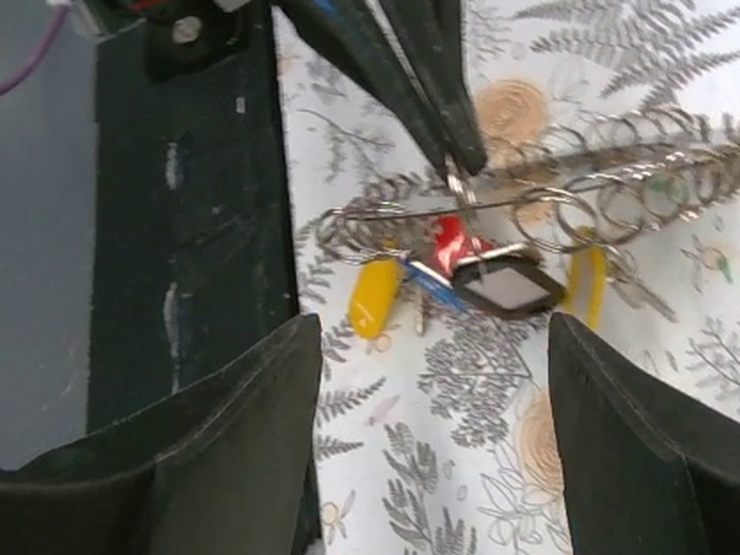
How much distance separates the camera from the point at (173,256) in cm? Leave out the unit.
37.7
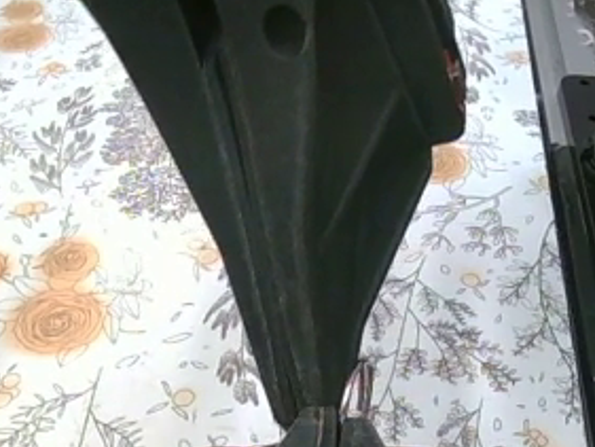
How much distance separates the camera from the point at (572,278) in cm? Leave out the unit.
40.0
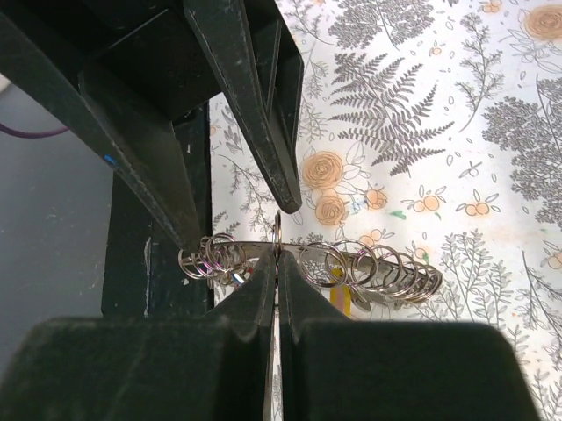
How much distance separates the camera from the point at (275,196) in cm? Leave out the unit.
12.9
